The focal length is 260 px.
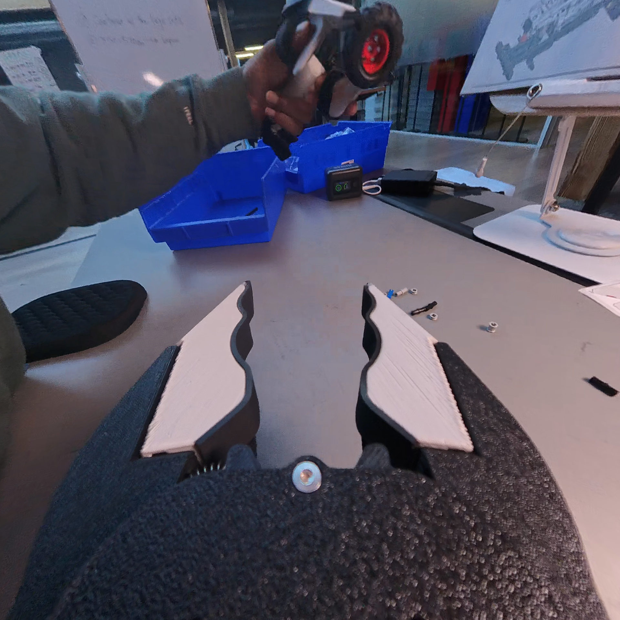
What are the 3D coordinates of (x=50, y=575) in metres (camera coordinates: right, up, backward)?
(-0.043, -0.044, -0.043)

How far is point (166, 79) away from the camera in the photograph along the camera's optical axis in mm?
1869

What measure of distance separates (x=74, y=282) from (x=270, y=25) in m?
6.850

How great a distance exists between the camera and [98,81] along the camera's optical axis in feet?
5.640

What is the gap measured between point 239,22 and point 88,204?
688.2 centimetres

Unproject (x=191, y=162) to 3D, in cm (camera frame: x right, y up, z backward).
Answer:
(-16.1, 20.0, -35.3)

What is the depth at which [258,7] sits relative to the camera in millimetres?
4713

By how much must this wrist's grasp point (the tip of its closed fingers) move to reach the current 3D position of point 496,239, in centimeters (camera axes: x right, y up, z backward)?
(26.3, 8.6, -21.5)

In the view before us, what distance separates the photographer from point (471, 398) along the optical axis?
72mm

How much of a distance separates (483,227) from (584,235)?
11.1 centimetres

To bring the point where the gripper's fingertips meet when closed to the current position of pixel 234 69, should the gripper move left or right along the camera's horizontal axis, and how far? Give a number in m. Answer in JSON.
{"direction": "left", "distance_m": 0.095}

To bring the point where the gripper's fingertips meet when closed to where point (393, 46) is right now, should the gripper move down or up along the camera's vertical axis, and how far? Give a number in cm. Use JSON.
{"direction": "up", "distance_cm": 22.3}

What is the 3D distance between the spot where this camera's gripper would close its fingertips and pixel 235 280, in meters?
0.249

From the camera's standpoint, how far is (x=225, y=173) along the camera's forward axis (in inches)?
24.56

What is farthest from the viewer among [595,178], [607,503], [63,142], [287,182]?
[595,178]

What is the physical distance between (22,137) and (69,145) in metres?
0.036

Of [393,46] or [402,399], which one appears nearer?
[402,399]

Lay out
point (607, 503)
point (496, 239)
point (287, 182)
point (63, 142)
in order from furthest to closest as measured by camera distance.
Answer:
point (287, 182) → point (496, 239) → point (63, 142) → point (607, 503)

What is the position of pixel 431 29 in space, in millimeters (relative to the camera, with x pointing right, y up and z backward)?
(1757, 4063, -3769)

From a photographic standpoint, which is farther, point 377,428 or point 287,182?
point 287,182

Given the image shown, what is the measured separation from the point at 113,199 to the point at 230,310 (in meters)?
0.339

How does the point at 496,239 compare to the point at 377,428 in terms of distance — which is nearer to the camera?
the point at 377,428

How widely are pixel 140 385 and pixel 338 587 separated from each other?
2.68 inches

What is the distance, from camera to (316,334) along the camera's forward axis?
0.903 feet

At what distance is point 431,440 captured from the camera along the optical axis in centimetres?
6.2

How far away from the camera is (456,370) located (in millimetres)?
81

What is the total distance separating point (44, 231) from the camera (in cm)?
30.3
